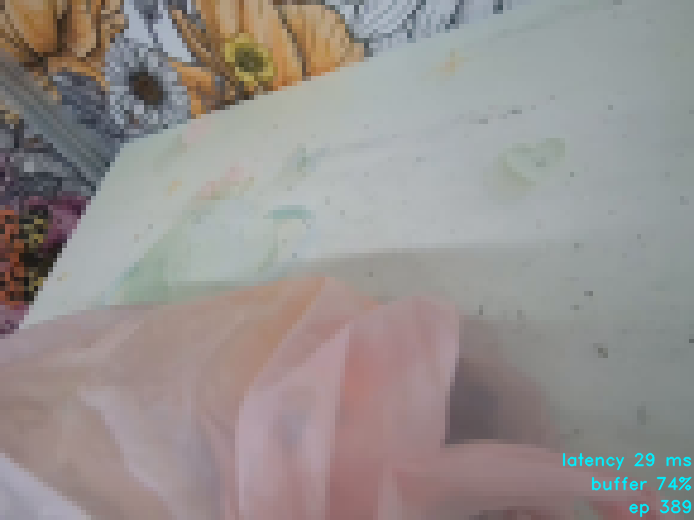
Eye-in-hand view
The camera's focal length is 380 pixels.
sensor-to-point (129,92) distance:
53.2 centimetres.
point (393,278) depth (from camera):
27.2 centimetres.
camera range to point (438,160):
31.8 centimetres.
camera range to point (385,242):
29.3 centimetres.
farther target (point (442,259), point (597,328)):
Point (442,259).
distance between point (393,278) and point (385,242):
3.2 centimetres.
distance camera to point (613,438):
18.4 centimetres.
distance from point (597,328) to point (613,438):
5.1 centimetres.
